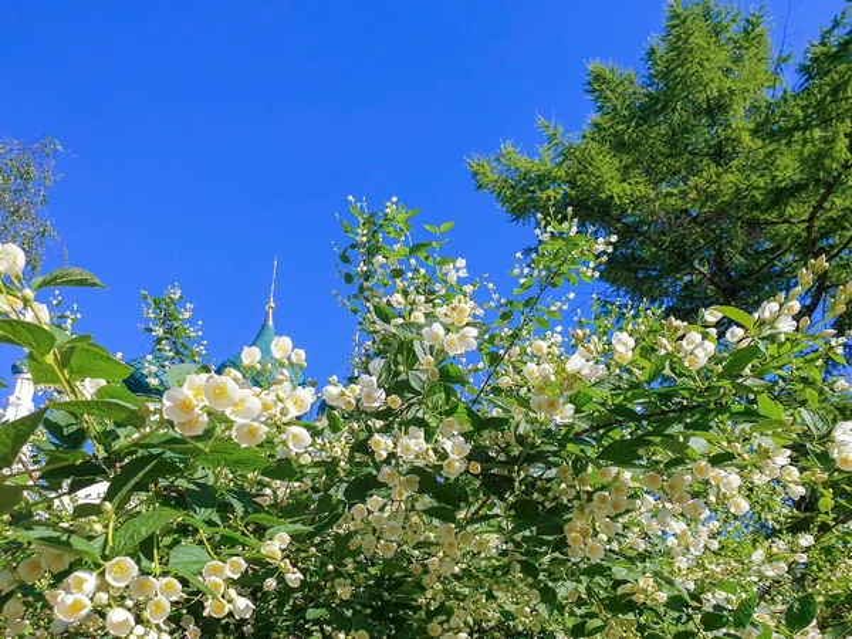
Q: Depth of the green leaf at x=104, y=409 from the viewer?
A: 0.691 meters.
